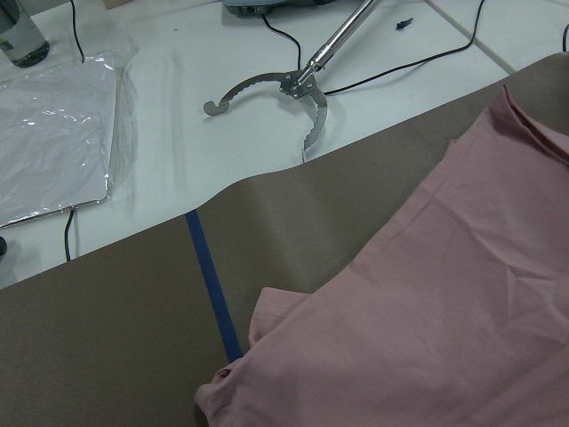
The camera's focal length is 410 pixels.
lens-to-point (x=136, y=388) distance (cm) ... 27
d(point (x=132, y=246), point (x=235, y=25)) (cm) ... 47
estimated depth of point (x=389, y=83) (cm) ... 54
